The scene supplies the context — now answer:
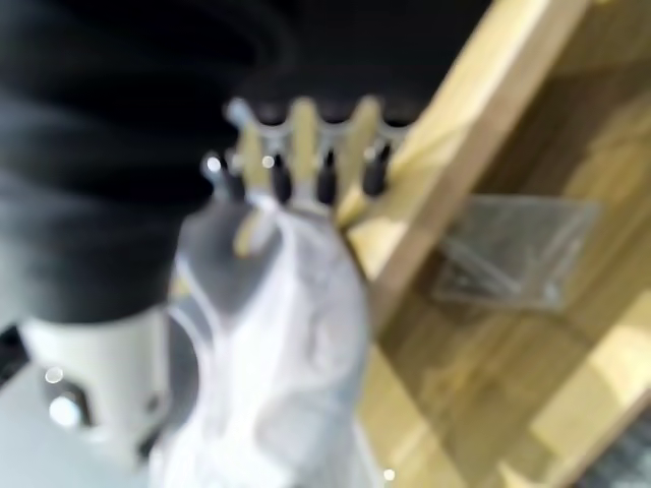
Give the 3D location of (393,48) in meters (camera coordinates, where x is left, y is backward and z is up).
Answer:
(-0.016, -0.061, 0.040)

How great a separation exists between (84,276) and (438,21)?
0.09 metres

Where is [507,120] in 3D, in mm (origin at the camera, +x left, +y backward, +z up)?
(-75, -122, 53)

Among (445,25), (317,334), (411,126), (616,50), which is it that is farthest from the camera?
(616,50)

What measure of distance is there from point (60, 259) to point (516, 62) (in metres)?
0.15

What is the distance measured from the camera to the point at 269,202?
0.463 ft

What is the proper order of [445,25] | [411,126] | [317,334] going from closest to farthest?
1. [445,25]
2. [411,126]
3. [317,334]

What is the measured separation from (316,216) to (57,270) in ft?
0.34

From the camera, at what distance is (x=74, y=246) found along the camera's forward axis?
0.07 meters

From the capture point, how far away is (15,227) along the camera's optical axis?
62 millimetres

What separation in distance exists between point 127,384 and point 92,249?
4.4 centimetres

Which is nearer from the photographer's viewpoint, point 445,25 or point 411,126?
point 445,25

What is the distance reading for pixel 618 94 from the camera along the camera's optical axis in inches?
7.23

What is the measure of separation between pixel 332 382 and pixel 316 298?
31 millimetres

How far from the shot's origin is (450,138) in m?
0.12

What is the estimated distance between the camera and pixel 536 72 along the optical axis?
0.12m

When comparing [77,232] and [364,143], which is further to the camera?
[364,143]

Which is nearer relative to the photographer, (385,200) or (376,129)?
(376,129)

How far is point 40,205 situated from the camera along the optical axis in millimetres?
60

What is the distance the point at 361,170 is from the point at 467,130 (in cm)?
4.0

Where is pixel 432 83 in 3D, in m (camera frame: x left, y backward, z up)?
(-0.026, -0.069, 0.038)

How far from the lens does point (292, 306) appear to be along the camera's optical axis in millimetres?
121

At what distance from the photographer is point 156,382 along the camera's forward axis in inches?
3.86
